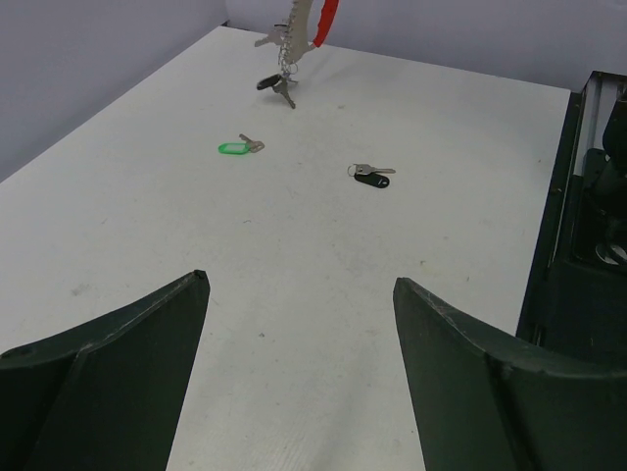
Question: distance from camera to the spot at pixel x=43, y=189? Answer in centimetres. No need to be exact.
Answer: 54 centimetres.

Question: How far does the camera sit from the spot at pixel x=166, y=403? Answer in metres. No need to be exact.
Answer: 0.11 metres.

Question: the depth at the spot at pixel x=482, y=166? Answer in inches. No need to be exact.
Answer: 20 inches.

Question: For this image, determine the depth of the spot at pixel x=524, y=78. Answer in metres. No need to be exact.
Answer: 0.67 metres.

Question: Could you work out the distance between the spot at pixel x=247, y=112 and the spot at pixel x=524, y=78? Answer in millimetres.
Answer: 486 millimetres.

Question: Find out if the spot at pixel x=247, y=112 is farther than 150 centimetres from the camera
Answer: No.

